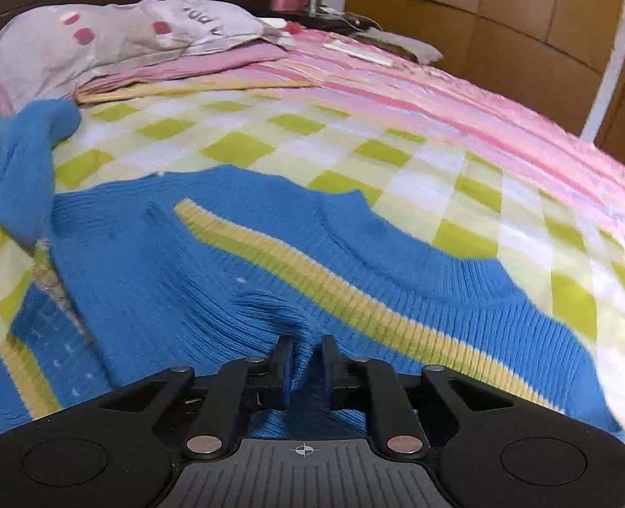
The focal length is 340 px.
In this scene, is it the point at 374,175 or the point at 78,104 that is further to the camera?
the point at 78,104

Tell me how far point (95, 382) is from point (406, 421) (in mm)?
146

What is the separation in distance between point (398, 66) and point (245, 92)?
0.589 m

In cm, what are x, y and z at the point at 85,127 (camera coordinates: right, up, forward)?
(-27.6, 15.7, 33.2)

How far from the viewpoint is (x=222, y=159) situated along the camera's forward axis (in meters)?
0.294

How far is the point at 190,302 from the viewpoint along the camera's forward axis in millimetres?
158

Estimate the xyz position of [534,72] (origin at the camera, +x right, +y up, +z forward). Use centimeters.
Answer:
(126.6, 104.2, 145.0)

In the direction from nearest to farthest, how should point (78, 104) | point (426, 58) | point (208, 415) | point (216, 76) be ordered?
1. point (208, 415)
2. point (78, 104)
3. point (216, 76)
4. point (426, 58)

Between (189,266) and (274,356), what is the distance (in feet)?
0.295

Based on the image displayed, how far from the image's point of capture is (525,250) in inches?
10.18

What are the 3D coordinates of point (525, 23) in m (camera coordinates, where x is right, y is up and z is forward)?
(1.190, 1.288, 1.302)

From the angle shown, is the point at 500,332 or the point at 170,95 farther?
the point at 170,95

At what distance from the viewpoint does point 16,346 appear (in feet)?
0.444

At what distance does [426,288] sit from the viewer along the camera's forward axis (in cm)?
19.8

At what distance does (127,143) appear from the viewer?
0.999ft

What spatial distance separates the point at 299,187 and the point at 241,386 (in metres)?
0.188

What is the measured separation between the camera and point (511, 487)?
0.133 feet

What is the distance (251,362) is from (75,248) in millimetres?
142

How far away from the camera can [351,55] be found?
2.798ft

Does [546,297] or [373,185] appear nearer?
[546,297]

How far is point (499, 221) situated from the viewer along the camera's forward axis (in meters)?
0.287

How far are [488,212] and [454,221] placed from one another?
5.3cm

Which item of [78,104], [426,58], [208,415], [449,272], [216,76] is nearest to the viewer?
[208,415]
